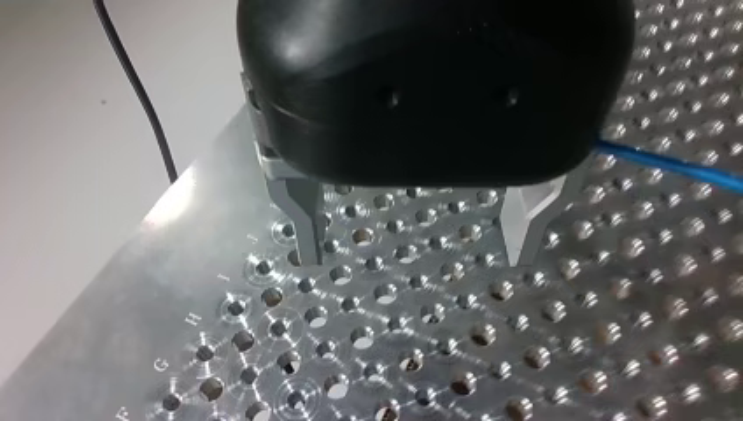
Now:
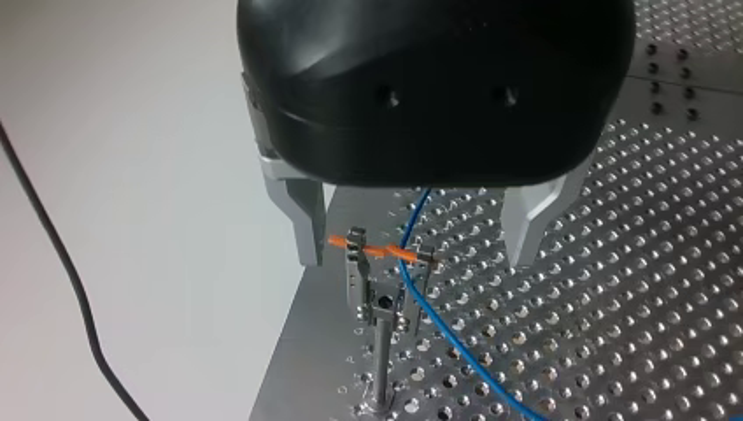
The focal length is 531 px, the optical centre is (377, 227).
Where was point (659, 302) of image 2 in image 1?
out of view
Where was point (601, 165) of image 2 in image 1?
out of view
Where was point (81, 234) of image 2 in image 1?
out of view
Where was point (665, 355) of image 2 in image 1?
out of view
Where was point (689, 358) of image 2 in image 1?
out of view
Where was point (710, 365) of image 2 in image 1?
out of view
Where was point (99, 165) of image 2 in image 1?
out of view
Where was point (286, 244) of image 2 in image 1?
out of view
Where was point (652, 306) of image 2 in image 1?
out of view
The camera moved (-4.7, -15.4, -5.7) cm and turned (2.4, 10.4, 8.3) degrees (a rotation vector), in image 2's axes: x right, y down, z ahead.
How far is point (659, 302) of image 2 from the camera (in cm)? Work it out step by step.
In image 1: out of view, so can't triangulate
Depth by eye ≈ 36.9 cm
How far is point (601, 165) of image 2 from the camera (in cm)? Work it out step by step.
In image 1: out of view, so can't triangulate
Depth by eye ≈ 44.2 cm
